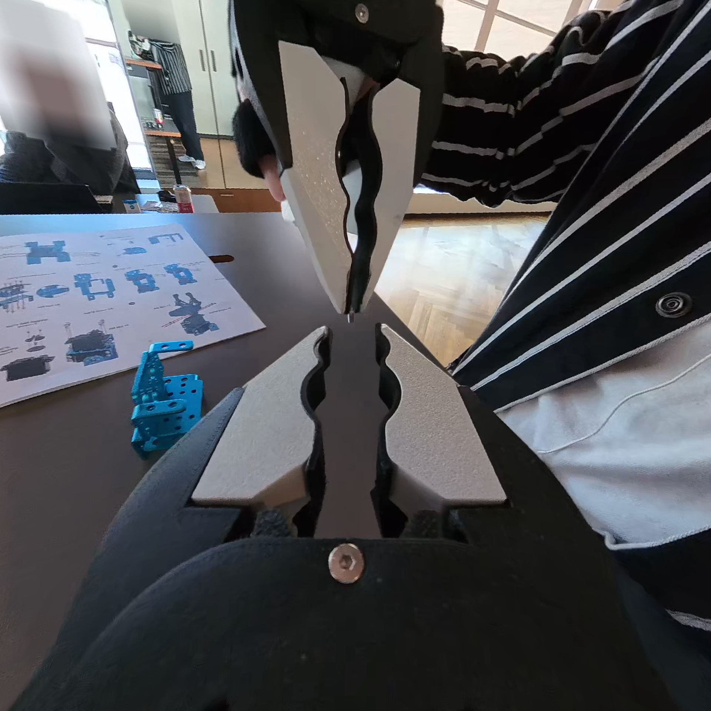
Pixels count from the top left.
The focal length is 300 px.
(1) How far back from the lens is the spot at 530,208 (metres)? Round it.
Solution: 4.90
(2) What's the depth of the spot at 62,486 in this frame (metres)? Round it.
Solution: 0.17
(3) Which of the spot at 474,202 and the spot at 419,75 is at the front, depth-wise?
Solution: spot at 419,75
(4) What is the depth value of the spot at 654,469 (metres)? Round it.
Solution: 0.16
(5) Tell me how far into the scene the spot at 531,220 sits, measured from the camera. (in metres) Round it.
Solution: 4.79
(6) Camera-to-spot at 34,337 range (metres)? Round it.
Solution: 0.25
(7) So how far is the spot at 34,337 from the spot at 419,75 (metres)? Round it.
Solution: 0.34
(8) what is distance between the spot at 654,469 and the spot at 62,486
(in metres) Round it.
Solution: 0.33
